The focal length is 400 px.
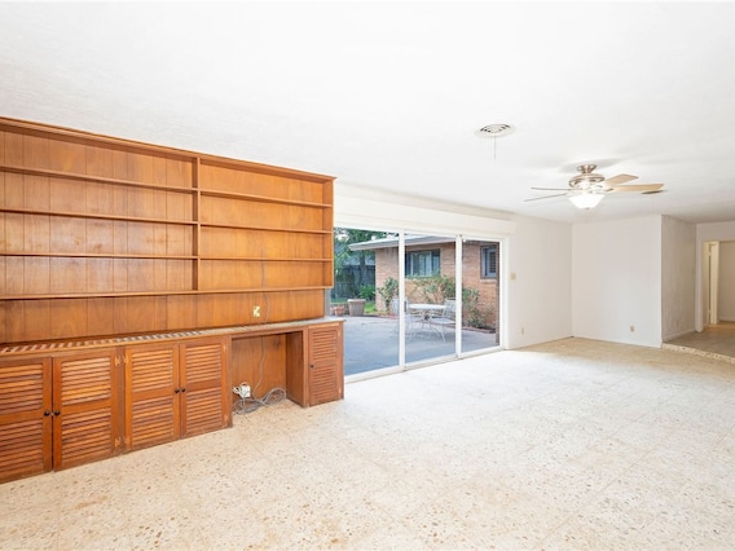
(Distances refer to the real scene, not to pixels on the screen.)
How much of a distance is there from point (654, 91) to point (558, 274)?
5.90 m

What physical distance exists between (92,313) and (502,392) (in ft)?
13.2

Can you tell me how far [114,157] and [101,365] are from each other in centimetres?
167

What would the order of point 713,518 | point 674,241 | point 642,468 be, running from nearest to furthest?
point 713,518, point 642,468, point 674,241

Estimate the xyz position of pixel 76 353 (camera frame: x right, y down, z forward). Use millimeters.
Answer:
(-2018, 546, 2858)

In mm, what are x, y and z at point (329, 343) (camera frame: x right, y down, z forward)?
(-384, 699, 4123)

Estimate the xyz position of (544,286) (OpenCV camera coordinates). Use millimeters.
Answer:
(3298, 204, 7295)

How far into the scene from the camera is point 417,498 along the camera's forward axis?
2.37 metres

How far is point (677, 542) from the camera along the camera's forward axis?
1.94m

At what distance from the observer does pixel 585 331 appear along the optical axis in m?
7.72

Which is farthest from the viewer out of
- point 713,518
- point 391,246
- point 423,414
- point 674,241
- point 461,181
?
point 674,241

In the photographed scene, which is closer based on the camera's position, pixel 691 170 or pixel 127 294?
pixel 127 294

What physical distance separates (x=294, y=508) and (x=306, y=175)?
10.1 ft

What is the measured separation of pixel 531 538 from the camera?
2005 mm

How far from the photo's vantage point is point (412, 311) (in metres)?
5.74

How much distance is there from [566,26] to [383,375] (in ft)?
13.9

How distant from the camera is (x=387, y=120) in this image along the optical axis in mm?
2723

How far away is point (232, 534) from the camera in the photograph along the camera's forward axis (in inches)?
82.6

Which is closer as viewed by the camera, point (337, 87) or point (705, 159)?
point (337, 87)

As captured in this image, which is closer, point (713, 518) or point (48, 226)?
point (713, 518)

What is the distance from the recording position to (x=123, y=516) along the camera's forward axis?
89.6 inches

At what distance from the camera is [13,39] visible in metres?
1.84

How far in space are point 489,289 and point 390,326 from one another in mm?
2170
